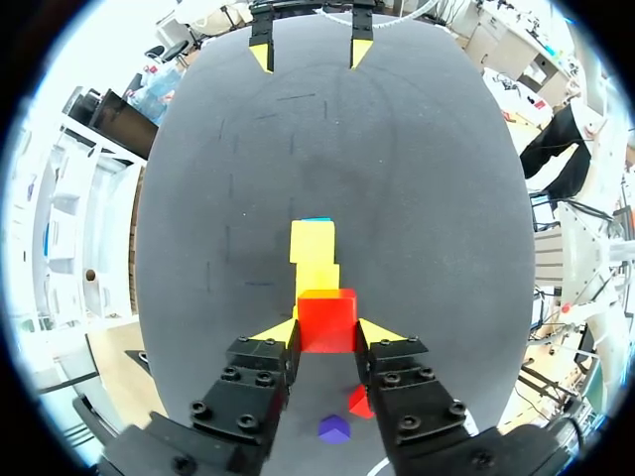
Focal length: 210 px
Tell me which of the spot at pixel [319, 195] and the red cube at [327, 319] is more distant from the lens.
spot at pixel [319, 195]
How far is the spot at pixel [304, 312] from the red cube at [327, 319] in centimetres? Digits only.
1.3
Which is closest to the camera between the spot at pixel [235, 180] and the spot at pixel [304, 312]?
spot at pixel [304, 312]
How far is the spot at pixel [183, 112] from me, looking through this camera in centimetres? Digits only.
27.4
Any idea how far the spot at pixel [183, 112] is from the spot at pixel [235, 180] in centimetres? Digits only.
23.6
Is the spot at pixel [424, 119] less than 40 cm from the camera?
yes
